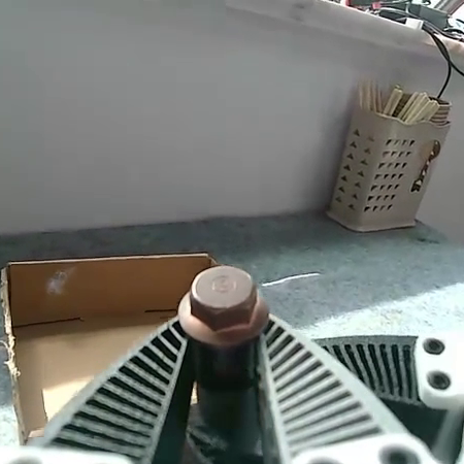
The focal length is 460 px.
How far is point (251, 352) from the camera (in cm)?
10.8
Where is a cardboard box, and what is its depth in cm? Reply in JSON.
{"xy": [75, 313], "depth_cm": 35.1}
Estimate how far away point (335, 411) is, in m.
0.083
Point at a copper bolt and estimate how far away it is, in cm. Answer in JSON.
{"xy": [223, 311], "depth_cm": 10.3}
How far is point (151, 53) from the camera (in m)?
0.443
